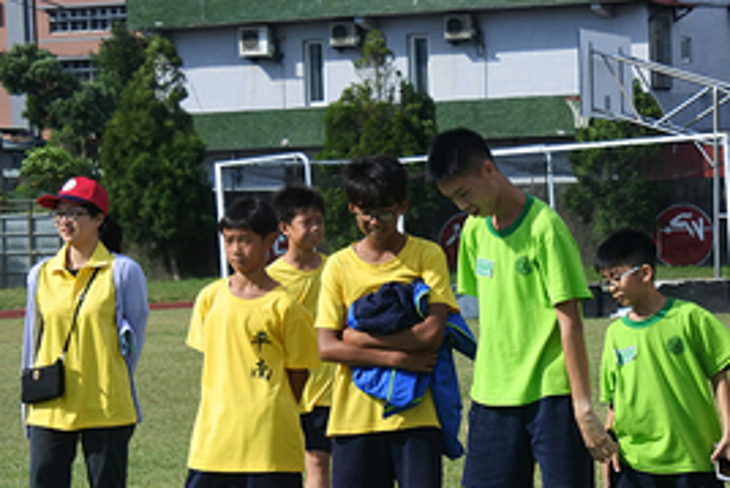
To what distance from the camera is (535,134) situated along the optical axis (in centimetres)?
4943

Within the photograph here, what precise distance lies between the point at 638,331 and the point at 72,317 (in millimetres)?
2832

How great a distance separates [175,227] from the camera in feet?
154

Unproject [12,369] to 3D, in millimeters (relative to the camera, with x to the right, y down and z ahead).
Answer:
(-4578, 1632, 23836)

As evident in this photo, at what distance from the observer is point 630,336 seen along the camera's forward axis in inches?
282

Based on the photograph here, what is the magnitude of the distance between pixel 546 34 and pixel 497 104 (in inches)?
93.4

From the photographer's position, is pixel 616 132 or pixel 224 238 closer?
pixel 224 238

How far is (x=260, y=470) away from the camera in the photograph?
7640 millimetres

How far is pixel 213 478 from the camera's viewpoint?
7.69m

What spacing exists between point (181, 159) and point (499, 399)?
40.9 meters

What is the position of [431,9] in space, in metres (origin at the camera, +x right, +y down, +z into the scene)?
(1.85, -6.49, 49.93)

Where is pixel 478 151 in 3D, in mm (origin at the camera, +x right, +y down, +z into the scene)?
(416, -341, 6618)

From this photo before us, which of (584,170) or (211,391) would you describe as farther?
(584,170)

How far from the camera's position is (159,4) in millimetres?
54538

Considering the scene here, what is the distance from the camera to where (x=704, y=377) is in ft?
23.4

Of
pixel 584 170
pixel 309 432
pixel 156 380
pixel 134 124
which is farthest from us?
pixel 134 124

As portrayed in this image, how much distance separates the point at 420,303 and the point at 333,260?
455 mm

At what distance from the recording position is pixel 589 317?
2722cm

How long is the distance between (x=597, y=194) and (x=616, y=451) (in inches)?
1297

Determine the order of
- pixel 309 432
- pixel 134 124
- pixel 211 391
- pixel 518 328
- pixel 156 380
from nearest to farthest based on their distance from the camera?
pixel 518 328, pixel 211 391, pixel 309 432, pixel 156 380, pixel 134 124

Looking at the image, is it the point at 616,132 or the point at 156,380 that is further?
the point at 616,132

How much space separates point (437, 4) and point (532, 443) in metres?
43.8

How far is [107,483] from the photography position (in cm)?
852
